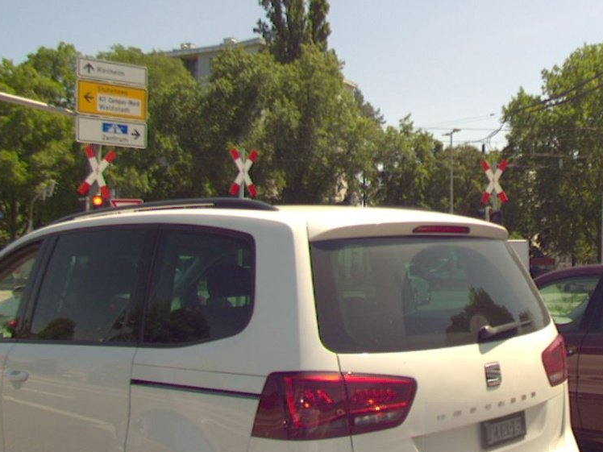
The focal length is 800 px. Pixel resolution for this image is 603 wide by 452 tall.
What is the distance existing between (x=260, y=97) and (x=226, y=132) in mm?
3237

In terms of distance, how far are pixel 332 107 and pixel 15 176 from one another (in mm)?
22252

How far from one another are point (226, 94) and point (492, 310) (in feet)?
170

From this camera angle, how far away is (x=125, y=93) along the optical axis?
71.9 ft

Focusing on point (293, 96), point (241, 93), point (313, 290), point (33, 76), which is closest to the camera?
point (313, 290)

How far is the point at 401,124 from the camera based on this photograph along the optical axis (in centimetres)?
6139

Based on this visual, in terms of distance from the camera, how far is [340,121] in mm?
54402

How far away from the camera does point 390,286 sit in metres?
2.82

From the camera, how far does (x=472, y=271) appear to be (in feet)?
10.00

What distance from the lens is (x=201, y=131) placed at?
175 ft

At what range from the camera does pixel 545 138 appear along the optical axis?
60.0 metres

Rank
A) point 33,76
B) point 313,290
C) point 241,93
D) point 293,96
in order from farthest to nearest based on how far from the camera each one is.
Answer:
point 33,76 → point 293,96 → point 241,93 → point 313,290

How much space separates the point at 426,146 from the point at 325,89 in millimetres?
8949

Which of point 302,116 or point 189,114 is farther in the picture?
point 189,114

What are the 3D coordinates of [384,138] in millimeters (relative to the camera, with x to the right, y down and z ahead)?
(6117, -6060, 57544)

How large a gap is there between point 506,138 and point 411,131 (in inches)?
502

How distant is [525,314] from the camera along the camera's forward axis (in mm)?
3209

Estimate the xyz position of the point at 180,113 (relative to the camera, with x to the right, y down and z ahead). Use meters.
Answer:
(-7.76, -7.23, 54.96)

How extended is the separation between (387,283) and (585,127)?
58790 mm

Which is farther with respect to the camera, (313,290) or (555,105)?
(555,105)

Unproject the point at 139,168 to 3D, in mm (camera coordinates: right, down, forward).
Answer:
(-10664, -3719, 55820)

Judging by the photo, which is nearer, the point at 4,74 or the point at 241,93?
the point at 241,93

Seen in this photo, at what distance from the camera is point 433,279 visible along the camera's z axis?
9.47 feet
